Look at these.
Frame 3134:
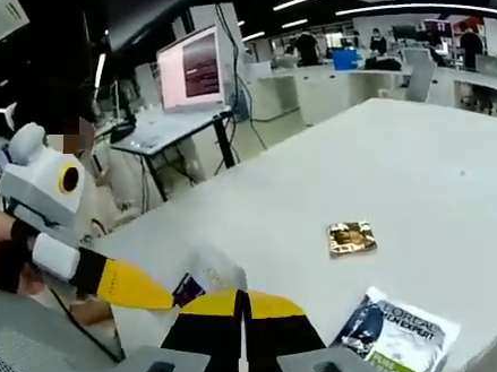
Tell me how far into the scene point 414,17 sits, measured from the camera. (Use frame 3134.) 316.6 cm.
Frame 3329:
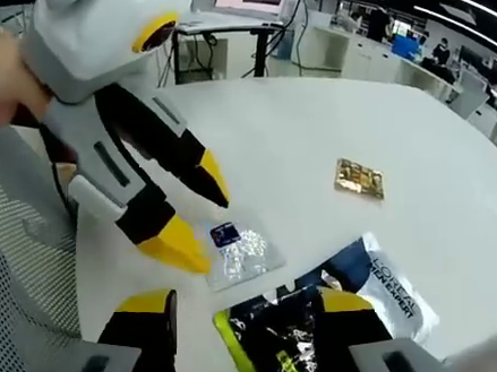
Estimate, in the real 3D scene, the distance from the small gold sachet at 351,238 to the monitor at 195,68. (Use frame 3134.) 60.5 cm.
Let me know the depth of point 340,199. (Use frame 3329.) 24.9 cm.
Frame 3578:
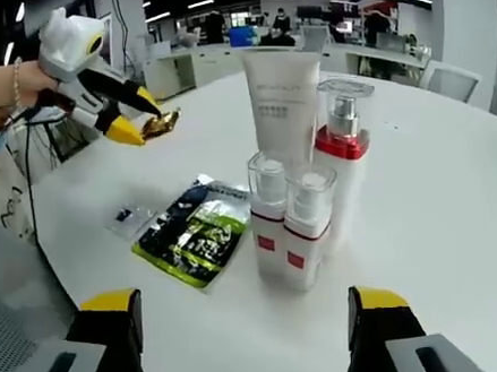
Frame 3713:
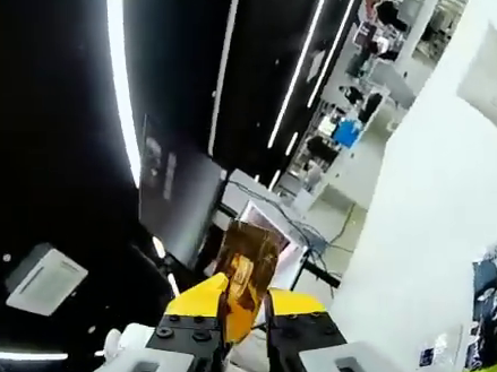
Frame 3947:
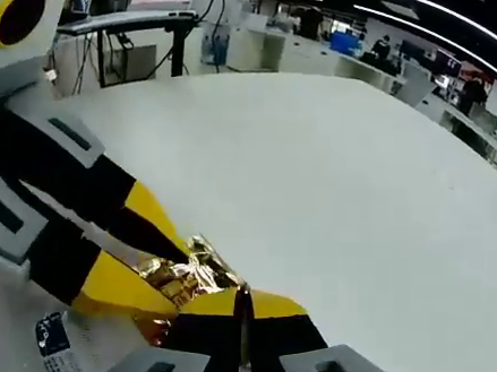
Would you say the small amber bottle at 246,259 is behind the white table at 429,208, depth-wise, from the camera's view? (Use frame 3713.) Nope.
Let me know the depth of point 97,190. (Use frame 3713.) 238.0 cm.
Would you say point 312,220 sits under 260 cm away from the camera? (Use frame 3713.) Nope.
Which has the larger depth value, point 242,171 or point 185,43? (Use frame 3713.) Point 242,171.
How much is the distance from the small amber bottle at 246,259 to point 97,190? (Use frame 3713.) 284.0 cm.
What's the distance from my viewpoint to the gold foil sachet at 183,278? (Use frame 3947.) 12.6 cm.
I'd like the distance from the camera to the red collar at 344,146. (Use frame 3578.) 15.9 cm.
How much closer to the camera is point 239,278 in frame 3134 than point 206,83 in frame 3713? 282.9 cm.
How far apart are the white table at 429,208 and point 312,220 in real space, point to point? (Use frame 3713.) 342.7 cm.
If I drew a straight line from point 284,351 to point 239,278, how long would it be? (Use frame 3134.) 7.0 cm.
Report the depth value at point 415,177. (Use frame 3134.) 37.1 cm.
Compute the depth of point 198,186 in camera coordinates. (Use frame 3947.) 19.2 cm.
